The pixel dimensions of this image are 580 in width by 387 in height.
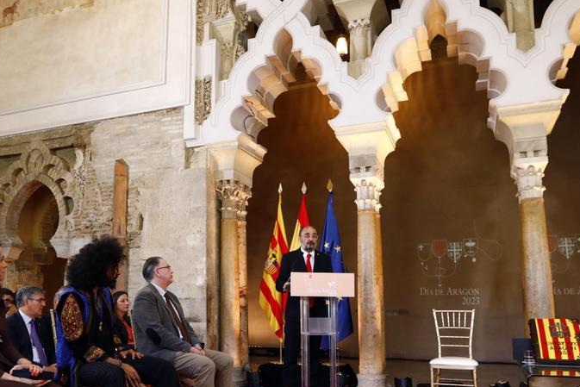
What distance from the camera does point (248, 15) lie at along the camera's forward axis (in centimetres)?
724

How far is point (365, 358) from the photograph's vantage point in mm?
5871

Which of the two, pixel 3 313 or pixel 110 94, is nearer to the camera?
pixel 3 313

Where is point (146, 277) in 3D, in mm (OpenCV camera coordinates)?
(-1005, 590, 3954)

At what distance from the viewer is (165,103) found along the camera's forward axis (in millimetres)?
7152

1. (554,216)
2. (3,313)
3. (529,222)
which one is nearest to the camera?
(3,313)

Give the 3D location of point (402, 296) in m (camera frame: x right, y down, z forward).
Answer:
(1.77, 1.64, 9.25)

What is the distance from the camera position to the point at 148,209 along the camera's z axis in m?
6.95

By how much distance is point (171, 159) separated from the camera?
22.9ft

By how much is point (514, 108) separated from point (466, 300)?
4.02 m

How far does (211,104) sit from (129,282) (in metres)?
2.34

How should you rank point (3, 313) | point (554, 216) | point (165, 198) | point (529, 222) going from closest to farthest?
point (3, 313), point (529, 222), point (165, 198), point (554, 216)

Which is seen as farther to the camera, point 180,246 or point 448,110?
point 448,110

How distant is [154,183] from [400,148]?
4.44 m

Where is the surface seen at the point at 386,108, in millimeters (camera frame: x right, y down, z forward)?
(1021, -902, 6358)

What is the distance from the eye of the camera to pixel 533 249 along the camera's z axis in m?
5.66

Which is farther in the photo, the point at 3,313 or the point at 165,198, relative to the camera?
the point at 165,198

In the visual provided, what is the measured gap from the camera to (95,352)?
315 cm

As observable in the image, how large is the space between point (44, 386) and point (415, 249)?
7.40 metres

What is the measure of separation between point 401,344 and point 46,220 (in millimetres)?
5823

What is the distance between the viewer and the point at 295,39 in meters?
6.76

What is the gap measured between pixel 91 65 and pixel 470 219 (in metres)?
6.01

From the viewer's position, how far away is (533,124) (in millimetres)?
5746
